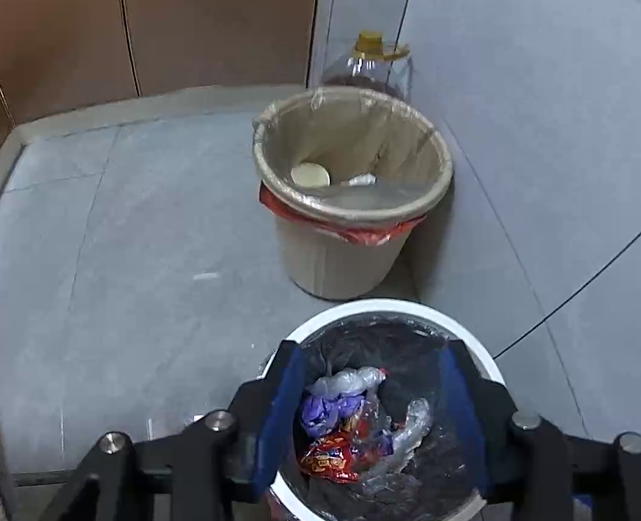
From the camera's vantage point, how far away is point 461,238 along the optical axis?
19.63 inches

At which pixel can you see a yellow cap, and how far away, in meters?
(372, 55), 0.559 meters

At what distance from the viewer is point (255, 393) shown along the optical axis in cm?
9.2

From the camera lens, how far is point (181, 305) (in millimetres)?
633

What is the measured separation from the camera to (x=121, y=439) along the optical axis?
7.0 cm

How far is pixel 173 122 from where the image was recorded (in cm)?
90.1

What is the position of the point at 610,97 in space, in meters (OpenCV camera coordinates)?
(0.227, -0.132, 0.210)

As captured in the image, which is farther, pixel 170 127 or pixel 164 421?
pixel 170 127

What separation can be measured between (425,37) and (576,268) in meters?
0.453

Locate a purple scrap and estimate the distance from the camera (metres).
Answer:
(321, 408), 0.418 metres

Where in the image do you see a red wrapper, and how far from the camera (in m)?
(330, 462), 0.395 m

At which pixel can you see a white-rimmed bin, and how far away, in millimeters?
(397, 307), 370 millimeters

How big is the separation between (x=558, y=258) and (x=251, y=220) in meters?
0.577

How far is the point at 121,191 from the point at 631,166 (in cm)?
90.2

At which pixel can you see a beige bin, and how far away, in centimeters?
(351, 201), 42.8 centimeters

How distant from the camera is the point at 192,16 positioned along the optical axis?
0.680 meters

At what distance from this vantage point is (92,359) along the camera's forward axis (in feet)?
1.831

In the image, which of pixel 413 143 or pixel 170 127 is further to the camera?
pixel 170 127

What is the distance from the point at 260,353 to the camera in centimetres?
59.9

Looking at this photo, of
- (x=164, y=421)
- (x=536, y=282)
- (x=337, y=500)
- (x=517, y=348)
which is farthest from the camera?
(x=164, y=421)

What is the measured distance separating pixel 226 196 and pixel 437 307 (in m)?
0.485

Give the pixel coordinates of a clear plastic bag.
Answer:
(345,380)

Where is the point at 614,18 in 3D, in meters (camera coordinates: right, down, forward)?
(0.226, -0.196, 0.179)
